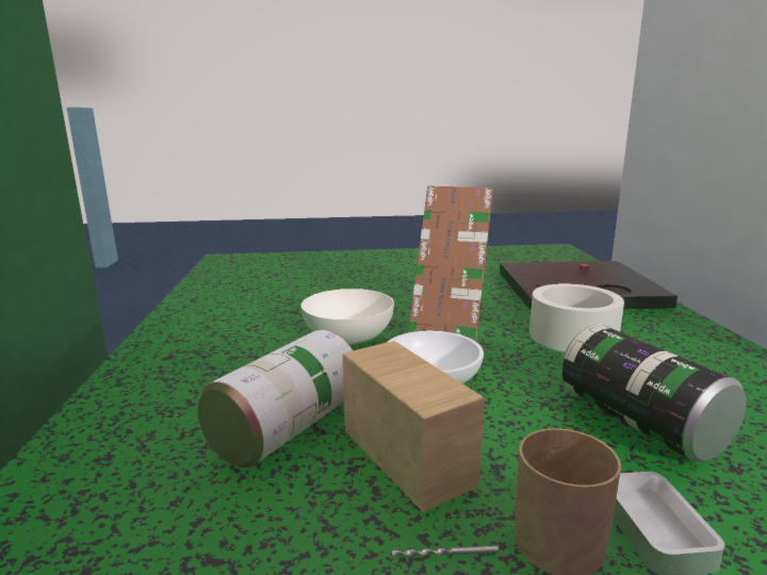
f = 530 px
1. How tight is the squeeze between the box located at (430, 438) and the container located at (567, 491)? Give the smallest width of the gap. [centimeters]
3.6 cm
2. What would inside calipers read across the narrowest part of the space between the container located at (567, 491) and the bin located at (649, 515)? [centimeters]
1.5 cm
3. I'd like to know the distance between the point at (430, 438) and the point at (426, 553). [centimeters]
6.4 cm
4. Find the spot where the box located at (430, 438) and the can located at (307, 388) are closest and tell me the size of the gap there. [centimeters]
0.9 cm
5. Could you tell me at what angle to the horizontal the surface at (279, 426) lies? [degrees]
88°
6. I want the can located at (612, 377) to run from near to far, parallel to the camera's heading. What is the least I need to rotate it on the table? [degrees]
27°
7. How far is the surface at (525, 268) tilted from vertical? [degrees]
90°
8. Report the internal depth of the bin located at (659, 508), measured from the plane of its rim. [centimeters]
1.2 cm
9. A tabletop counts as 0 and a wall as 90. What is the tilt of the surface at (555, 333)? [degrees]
90°
